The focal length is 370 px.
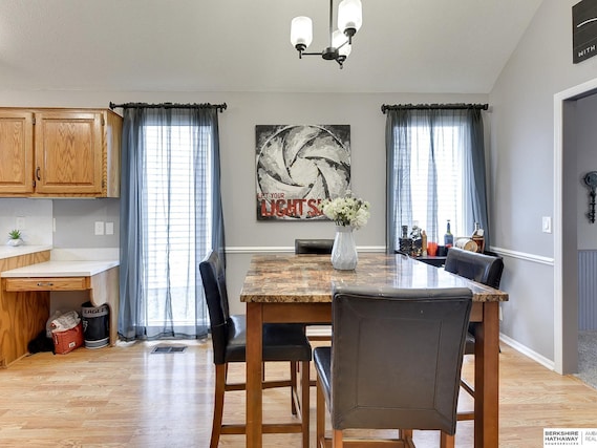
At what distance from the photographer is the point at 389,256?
105 inches

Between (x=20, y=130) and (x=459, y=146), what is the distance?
400cm

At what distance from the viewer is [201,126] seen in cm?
343

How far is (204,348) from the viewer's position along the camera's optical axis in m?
3.25

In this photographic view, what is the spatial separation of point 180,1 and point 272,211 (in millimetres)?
1894

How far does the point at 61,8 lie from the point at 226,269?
253 cm

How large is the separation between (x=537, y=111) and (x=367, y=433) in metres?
2.77

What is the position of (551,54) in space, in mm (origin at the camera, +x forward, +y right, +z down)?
(2895, 1935, -1304)

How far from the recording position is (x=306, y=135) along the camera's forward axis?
3.57m

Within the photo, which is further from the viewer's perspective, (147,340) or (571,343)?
(147,340)

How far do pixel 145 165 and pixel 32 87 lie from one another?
1.30 m

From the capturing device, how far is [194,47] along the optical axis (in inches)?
124

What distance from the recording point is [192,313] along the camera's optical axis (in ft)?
11.4

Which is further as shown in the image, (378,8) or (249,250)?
(249,250)

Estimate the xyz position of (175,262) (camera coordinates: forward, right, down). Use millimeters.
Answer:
(3438, -1170, 369)

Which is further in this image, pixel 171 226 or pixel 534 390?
pixel 171 226

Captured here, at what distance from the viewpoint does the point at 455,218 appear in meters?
3.70

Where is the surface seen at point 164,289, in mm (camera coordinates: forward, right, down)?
(3420, -1274, 616)

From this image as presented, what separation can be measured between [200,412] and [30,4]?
127 inches

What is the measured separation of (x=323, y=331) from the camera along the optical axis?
3592 millimetres

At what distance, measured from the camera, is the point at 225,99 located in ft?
11.6

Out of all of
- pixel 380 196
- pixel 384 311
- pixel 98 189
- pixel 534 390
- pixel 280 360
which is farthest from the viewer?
pixel 380 196

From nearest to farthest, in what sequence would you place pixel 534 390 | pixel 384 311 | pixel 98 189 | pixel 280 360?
1. pixel 384 311
2. pixel 280 360
3. pixel 534 390
4. pixel 98 189
